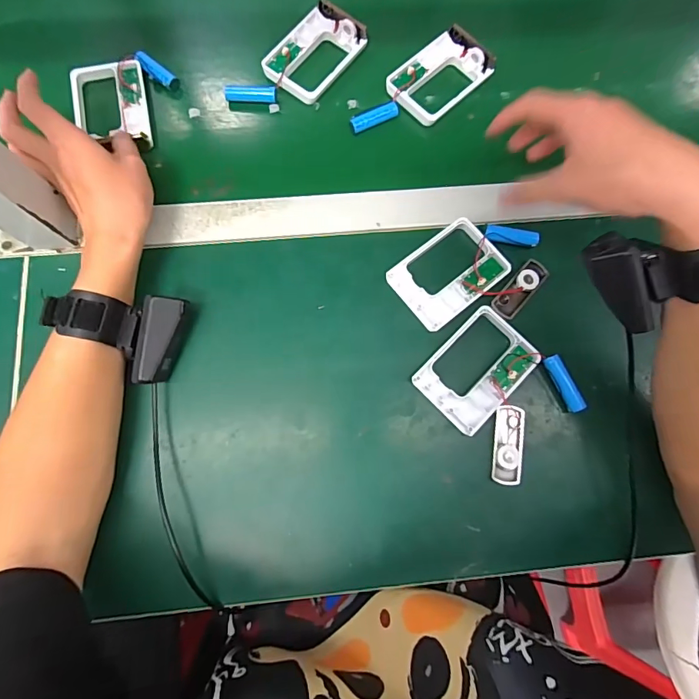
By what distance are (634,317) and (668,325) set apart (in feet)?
0.070

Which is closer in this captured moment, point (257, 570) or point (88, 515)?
point (88, 515)

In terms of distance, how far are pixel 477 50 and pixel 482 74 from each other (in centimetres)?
2.5

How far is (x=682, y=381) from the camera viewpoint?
0.298 meters

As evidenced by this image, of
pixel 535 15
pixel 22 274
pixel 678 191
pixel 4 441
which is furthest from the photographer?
pixel 535 15

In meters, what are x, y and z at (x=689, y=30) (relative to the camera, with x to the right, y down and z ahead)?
(0.431, -0.406, 0.523)

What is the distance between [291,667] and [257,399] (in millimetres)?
187

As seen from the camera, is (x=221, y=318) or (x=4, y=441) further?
(x=221, y=318)

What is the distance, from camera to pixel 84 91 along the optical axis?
1.389 ft

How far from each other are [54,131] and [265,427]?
0.283 metres

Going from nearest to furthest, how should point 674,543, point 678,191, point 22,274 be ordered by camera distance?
point 678,191
point 674,543
point 22,274

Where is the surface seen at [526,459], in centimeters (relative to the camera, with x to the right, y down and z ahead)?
(14.7, 8.9, 36.9)

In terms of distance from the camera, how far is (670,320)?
0.956 ft

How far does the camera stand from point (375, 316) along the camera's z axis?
384 mm

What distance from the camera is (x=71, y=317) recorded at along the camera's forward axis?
0.314 meters

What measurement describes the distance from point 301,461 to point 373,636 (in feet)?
0.462

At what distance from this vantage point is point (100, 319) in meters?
0.321

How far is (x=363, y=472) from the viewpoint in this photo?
1.212 feet

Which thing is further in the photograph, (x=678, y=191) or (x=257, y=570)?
(x=257, y=570)

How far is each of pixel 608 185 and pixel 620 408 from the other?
0.190 metres

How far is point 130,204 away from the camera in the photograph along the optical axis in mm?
338

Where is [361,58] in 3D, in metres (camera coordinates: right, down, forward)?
(0.013, -0.307, 0.436)

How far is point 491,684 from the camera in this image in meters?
0.271
